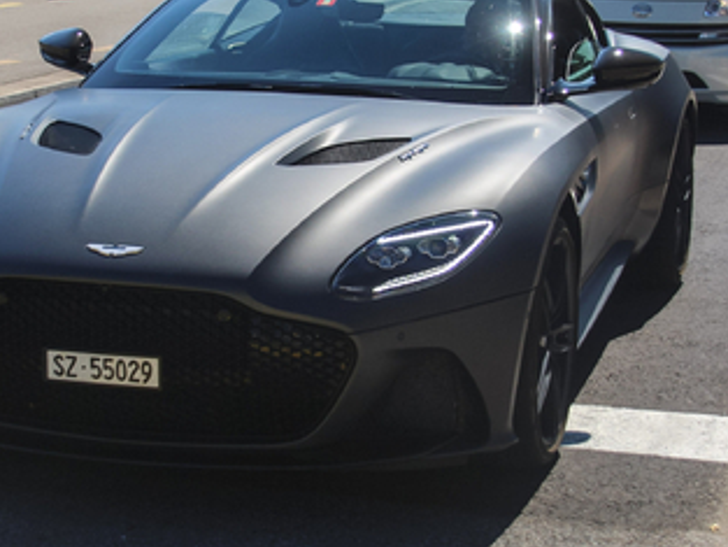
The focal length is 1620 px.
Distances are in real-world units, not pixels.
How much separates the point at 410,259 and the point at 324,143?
2.12ft

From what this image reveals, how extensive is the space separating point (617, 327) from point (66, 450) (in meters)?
2.98

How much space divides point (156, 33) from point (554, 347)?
203 centimetres

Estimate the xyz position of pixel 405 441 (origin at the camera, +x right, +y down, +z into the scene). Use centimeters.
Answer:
(11, 44, 430)

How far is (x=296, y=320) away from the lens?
4.07 metres

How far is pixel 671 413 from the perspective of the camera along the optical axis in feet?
18.1

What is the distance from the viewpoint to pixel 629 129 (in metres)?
6.13

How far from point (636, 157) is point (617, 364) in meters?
0.79

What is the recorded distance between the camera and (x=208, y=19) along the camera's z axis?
592cm

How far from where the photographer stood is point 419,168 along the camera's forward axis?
457 cm

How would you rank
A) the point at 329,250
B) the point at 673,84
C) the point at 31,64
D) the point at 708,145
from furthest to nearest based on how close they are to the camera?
the point at 31,64, the point at 708,145, the point at 673,84, the point at 329,250

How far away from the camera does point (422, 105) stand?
17.1ft

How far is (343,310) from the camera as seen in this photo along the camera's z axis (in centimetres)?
408

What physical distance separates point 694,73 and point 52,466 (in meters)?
7.51

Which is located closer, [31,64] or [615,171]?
[615,171]

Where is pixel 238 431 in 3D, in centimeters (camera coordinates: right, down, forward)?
(-32, 41, 420)

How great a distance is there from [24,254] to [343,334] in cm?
86

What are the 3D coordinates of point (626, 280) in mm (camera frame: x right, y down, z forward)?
(1162, 29, 7301)

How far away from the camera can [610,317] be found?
267 inches

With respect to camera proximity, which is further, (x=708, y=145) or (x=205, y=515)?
(x=708, y=145)

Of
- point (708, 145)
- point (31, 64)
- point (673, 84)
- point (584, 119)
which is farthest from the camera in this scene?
point (31, 64)

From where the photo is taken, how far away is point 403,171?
4547 mm

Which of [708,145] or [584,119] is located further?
[708,145]
